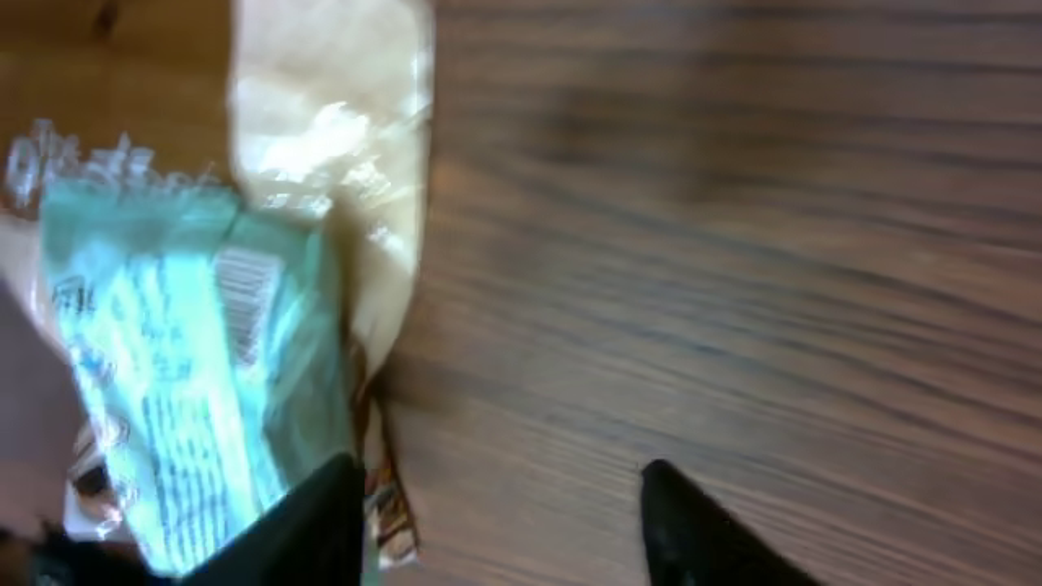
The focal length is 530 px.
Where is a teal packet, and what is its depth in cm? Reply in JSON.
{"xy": [192, 284], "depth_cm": 11.7}
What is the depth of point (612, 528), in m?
0.182
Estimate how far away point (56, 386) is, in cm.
27.9
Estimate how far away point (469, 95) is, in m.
0.119
